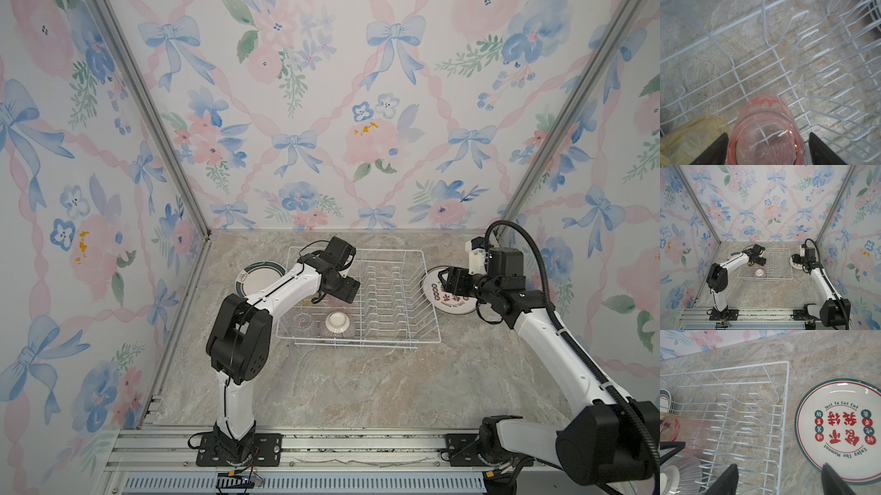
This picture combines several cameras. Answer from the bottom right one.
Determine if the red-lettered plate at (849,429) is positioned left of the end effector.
no

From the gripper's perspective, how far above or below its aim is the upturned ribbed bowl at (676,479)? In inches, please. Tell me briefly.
That's 7.3 in down, gripper frame.

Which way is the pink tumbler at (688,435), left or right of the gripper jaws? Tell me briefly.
I'd say left.

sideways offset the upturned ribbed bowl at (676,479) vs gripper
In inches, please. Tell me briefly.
Best guess: 8.9 in left.

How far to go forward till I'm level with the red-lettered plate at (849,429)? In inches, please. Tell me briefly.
Close to 5.7 in.

